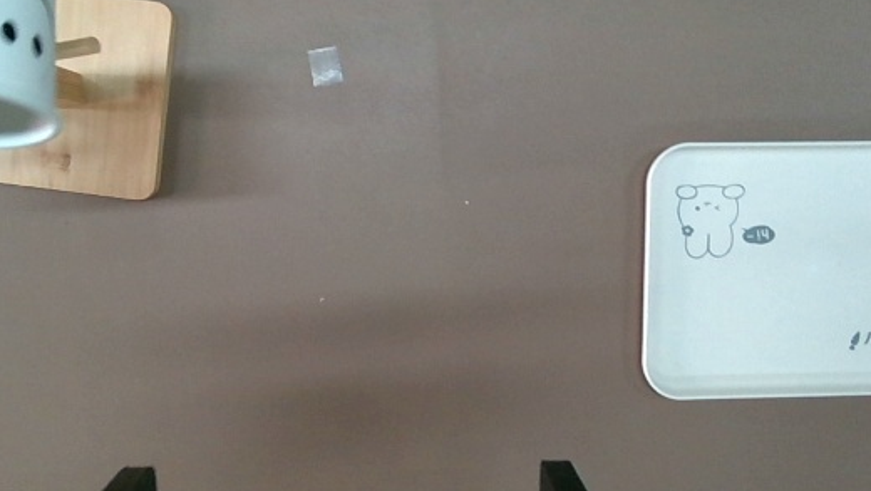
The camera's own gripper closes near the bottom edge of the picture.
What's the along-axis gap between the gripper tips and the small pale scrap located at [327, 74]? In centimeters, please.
Roughly 38.4 cm ahead of the tips.
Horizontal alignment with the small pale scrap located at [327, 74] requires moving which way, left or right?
Easy: left.
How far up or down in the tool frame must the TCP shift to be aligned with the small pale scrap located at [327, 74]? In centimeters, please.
Move the gripper 16.0 cm up.
